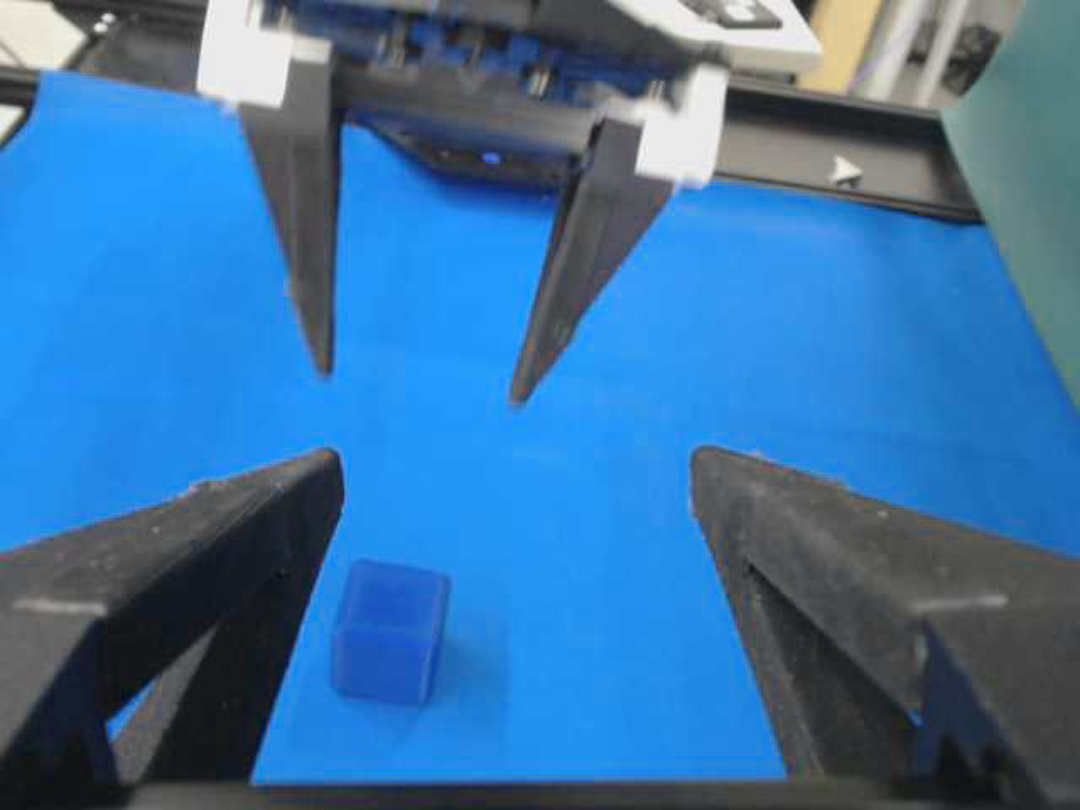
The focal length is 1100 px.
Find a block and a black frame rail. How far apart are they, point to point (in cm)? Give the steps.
Block: at (392, 631), depth ≈ 39.5 cm
Black frame rail: at (846, 142), depth ≈ 82.9 cm
Gap in the image plane ≈ 40.5 cm
Depth gap = 82.9 - 39.5 = 43.4 cm
Distance = sqrt(gap in the image plane^2 + depth gap^2) = sqrt(40.5^2 + 43.4^2) = 59.4 cm
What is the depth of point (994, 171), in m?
0.772
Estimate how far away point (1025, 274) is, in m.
0.707
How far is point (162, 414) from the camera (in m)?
0.518
